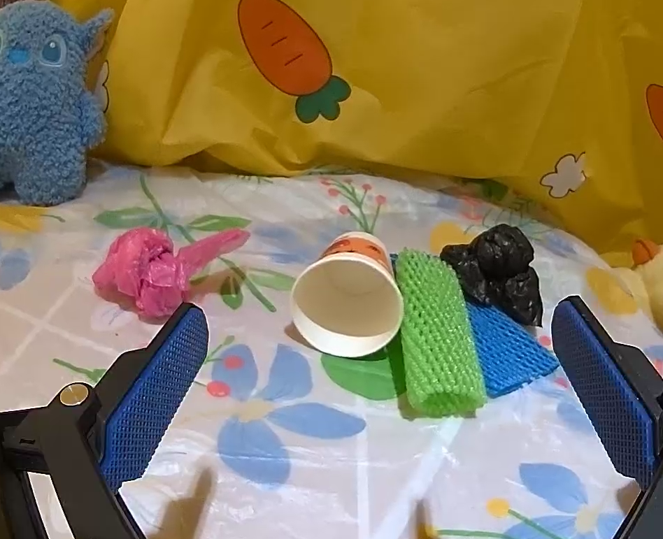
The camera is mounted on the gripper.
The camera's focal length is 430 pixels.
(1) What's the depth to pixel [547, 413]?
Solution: About 25.9 centimeters.
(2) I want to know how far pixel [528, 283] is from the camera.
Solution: About 33.6 centimeters.
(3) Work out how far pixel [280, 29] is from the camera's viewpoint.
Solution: About 40.4 centimeters.
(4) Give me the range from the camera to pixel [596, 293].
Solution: About 38.7 centimeters.
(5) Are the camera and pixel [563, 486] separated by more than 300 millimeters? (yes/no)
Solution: No.
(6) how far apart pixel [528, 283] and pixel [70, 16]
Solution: About 50.5 centimeters.
